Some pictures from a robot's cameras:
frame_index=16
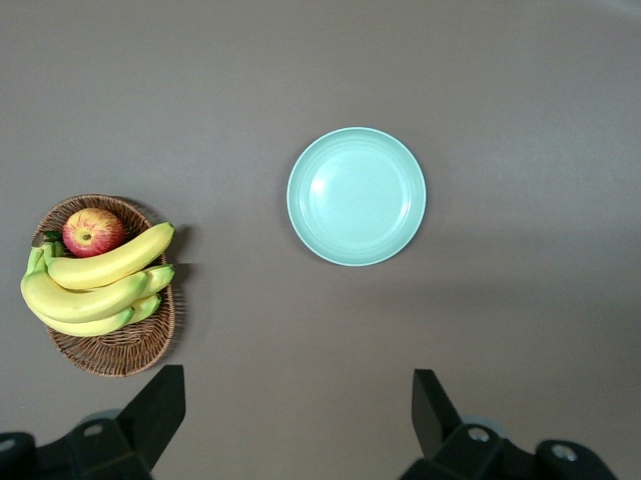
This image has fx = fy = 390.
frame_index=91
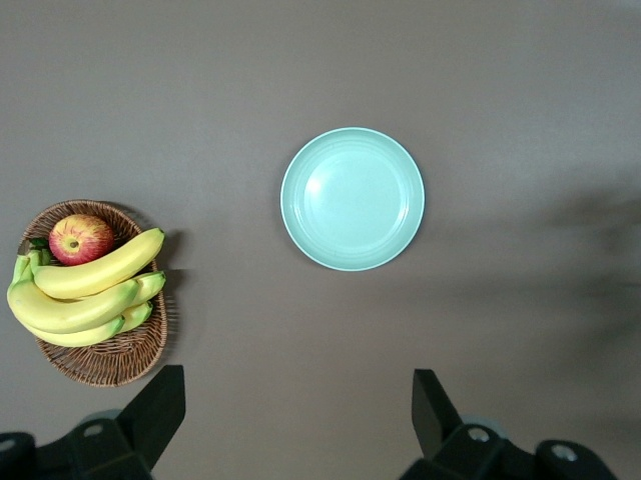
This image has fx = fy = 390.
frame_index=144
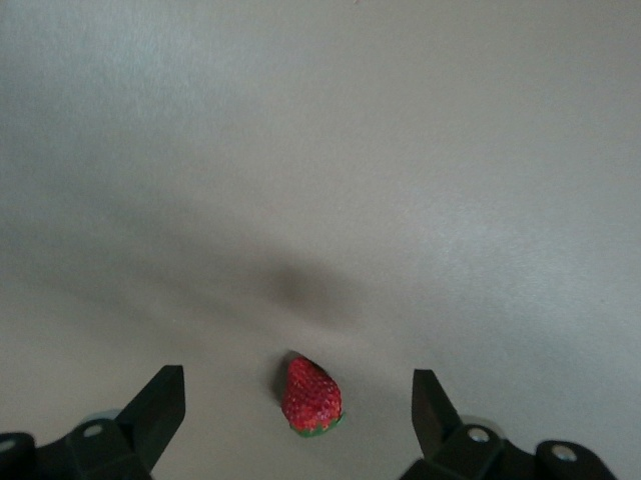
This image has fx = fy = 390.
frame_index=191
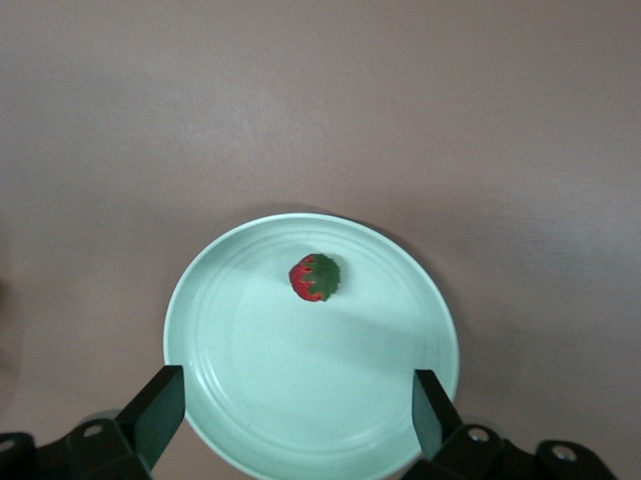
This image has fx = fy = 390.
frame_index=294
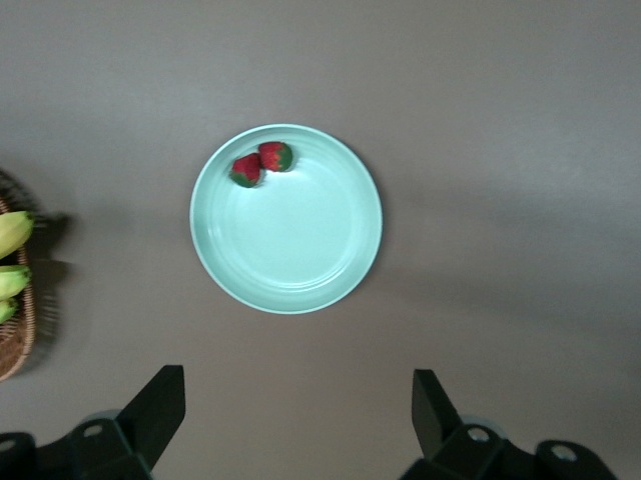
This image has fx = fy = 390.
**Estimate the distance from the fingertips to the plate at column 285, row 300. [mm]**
266 millimetres

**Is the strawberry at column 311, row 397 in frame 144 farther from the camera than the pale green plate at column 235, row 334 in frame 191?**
no

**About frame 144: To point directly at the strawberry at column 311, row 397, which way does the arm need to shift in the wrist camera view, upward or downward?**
down

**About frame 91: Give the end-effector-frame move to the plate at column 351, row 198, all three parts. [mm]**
right: 49 millimetres, up: 93 millimetres, forward: 401 millimetres

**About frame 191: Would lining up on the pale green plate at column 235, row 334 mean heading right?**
no

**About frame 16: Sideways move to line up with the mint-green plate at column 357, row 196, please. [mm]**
right: 60 millimetres

